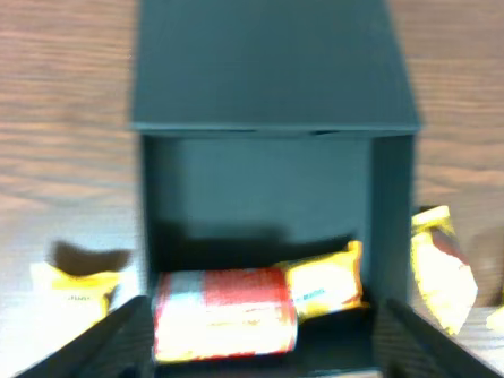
If I wanted my jaws lined up with the yellow packet at (322,276), how far would I slide sideways? Answer in cm. A rough figure will do. Just the number. Positive means left.

-5

If I wanted my jaws lined up with the box at (276,121), how far would I slide sideways? Answer in cm. A rough figure will do. Just the number. Positive means left.

-1

Is the yellow packet at (322,276) beyond where the jaws end up after a 10 cm advance along their pointing direction? Write 1 for yes and 0 for no.

1

remaining fingertip advance to the box at (276,121)? Answer in cm. A rough figure will do. Just the number.

16

